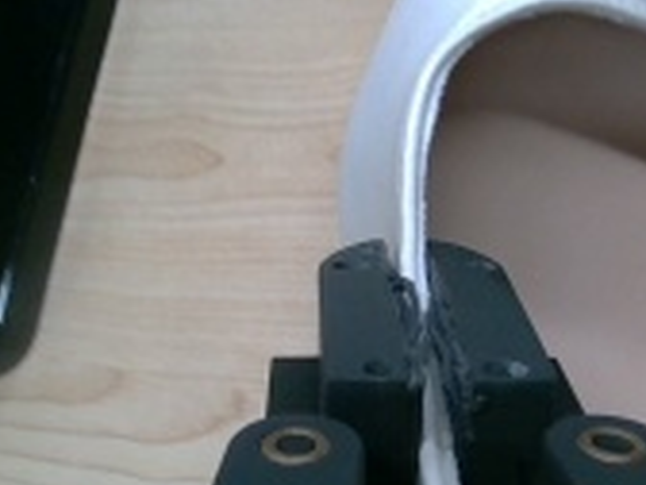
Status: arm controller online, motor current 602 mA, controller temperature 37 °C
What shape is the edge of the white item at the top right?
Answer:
A curved arch
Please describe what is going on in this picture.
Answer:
A black gripper has its jaws on the thin rim of a white item with a beige inside, which looks like a shoe. Below is a light wood-grain surface, and part of a dark object with a rounded corner shows at the left edge.
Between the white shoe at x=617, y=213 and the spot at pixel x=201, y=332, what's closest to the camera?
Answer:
the white shoe at x=617, y=213
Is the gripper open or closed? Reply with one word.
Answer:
Closed
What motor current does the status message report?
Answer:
602 mA
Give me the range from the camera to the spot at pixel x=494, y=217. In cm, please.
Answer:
17.1 centimeters
